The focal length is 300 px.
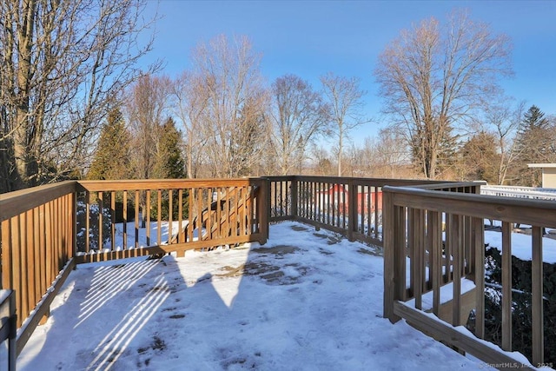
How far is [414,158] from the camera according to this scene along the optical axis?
666 inches

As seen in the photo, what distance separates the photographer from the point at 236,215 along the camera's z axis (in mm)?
4176

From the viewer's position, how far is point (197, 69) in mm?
14312

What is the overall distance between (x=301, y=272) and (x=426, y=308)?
134 centimetres

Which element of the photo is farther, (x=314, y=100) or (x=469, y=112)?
(x=314, y=100)

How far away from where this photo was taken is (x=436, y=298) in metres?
1.89

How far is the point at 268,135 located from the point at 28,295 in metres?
15.4

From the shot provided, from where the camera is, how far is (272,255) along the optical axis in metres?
3.76

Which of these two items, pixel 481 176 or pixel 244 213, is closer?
pixel 244 213

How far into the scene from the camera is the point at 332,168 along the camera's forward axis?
71.6ft

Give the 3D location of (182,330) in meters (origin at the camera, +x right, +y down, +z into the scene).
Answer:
(-0.64, 0.97, 2.00)

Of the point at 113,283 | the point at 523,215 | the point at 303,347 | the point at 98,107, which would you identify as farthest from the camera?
the point at 98,107

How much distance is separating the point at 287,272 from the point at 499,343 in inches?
94.0

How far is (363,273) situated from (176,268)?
2.02 meters

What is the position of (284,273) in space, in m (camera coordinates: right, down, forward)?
(0.07, 0.92, 3.13)

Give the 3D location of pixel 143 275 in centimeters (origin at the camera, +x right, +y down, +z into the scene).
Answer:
(-139, 93, 309)

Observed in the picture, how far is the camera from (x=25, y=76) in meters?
3.45

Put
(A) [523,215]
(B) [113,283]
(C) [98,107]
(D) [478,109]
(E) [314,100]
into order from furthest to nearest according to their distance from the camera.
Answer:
(E) [314,100] > (D) [478,109] > (C) [98,107] > (B) [113,283] > (A) [523,215]

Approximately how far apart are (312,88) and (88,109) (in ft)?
56.3

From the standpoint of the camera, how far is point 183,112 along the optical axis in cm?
1530

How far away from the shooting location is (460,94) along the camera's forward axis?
15320 millimetres

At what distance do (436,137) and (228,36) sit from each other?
11.7 m

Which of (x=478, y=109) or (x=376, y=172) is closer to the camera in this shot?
(x=478, y=109)
